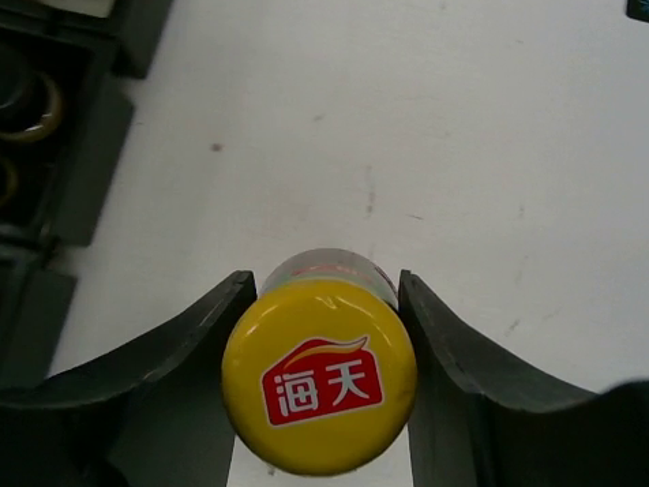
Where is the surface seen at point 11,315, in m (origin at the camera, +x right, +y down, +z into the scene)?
(-0.154, 0.035, 0.270)

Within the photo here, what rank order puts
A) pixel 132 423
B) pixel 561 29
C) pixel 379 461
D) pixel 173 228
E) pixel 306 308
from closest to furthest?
pixel 132 423 < pixel 306 308 < pixel 379 461 < pixel 173 228 < pixel 561 29

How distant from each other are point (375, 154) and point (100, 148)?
0.176 metres

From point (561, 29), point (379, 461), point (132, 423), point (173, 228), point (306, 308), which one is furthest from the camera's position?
point (561, 29)

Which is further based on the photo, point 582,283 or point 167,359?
point 582,283

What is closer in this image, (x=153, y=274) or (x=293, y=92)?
(x=153, y=274)

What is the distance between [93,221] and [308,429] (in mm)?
286

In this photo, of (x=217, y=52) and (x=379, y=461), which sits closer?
(x=379, y=461)

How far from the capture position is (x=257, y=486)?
0.333m

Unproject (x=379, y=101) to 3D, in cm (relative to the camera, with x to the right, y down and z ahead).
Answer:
(4.0, -10.2, 37.9)

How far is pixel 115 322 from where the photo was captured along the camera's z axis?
348mm

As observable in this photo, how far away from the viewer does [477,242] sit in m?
0.363

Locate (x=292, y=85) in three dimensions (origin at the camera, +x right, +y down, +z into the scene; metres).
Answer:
(-0.023, -0.113, 0.379)

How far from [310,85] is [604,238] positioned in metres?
0.235

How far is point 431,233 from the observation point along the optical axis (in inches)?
14.30

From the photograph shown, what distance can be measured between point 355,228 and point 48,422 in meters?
0.317

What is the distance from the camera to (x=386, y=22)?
1.281ft

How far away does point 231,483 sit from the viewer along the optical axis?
333mm

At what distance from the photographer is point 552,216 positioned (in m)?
0.368

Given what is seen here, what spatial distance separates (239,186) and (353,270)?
10.21 inches

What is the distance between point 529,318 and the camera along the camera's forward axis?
1.163 ft

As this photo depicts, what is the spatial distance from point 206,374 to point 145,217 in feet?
0.915

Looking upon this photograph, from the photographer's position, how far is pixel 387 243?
0.361 metres
